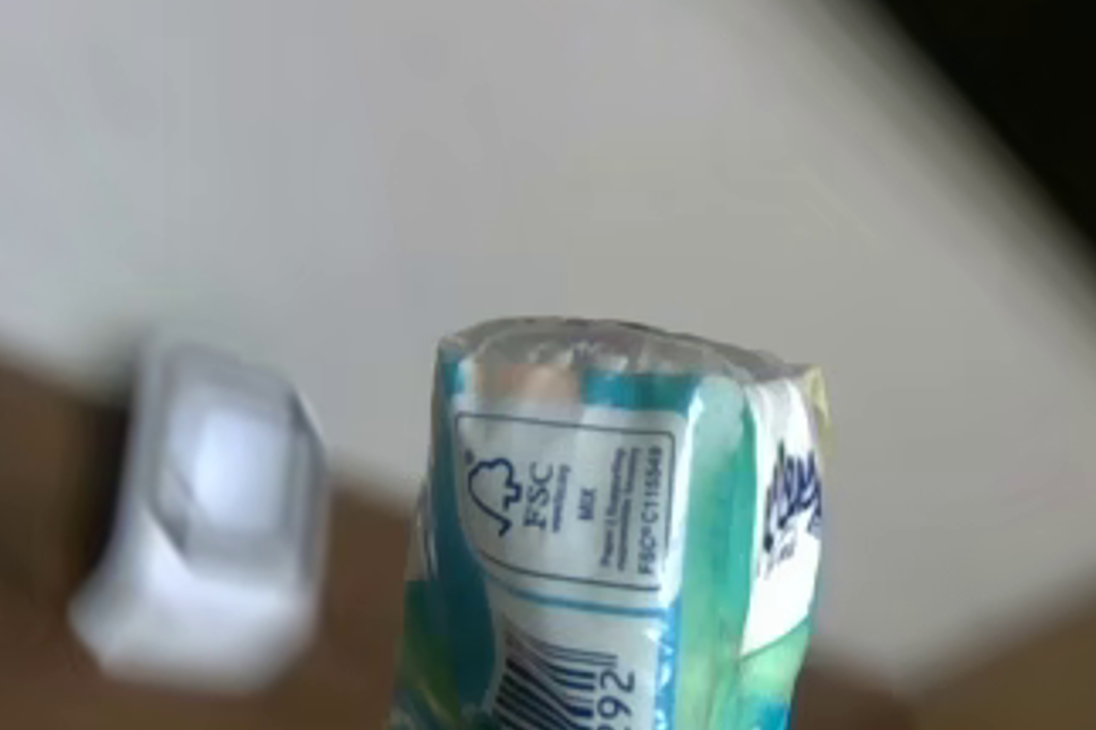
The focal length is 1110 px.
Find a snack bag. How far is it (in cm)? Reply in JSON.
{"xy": [615, 548], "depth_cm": 7.7}
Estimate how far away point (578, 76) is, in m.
0.468
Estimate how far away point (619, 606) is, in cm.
7.8
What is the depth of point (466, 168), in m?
0.495
